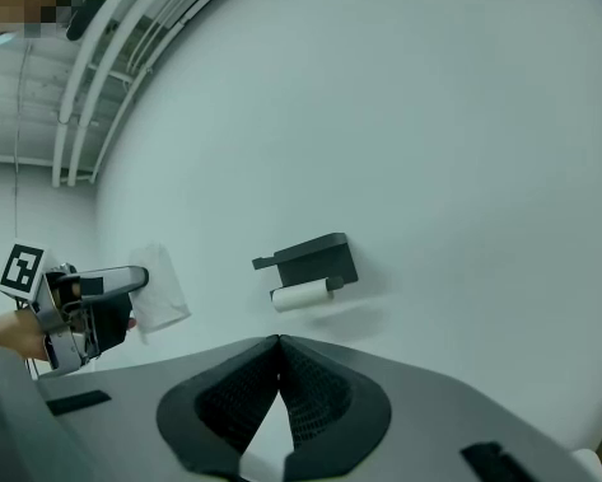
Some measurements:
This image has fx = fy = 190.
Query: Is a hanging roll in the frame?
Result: Yep.
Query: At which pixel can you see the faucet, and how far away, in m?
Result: I can't tell, because I don't see any faucet.
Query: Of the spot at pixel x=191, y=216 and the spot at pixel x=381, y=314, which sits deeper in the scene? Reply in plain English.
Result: The spot at pixel x=191, y=216.
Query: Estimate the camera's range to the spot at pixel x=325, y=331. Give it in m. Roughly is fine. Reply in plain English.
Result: The depth is 0.39 m.
